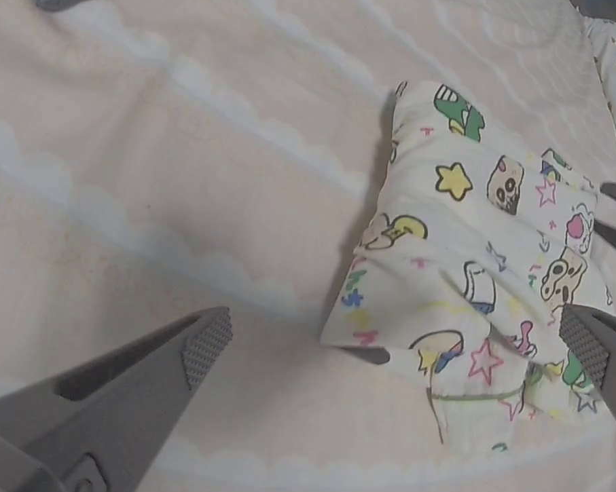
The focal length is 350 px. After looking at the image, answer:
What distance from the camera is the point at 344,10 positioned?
220 millimetres

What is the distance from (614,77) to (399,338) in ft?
3.741

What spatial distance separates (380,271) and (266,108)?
105 millimetres

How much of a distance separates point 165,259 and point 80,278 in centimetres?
3.5

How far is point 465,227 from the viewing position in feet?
0.566

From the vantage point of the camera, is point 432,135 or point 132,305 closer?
point 132,305

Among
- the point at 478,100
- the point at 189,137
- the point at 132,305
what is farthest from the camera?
the point at 478,100

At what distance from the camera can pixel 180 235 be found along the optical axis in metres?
0.156

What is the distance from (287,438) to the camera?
0.546 feet

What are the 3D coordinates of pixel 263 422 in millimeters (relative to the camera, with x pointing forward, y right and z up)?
(162, -22, -80)

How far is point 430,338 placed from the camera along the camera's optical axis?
15.6cm

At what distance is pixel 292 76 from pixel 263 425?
0.182m

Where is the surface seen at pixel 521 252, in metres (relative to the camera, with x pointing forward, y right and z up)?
(0.189, 0.125, -0.010)

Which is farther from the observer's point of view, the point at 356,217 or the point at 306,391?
the point at 356,217

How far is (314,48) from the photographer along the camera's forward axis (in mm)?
203

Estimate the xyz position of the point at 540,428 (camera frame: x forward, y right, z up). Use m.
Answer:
(0.274, 0.195, -0.182)

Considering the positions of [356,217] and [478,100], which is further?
[478,100]

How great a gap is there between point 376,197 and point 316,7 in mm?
140

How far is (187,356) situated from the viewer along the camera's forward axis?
0.091m

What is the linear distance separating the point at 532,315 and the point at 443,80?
21.2cm

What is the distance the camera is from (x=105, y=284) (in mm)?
137

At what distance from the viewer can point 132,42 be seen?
0.483 feet

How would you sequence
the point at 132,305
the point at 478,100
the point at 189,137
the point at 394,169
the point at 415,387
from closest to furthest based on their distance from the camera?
the point at 132,305 → the point at 189,137 → the point at 394,169 → the point at 415,387 → the point at 478,100
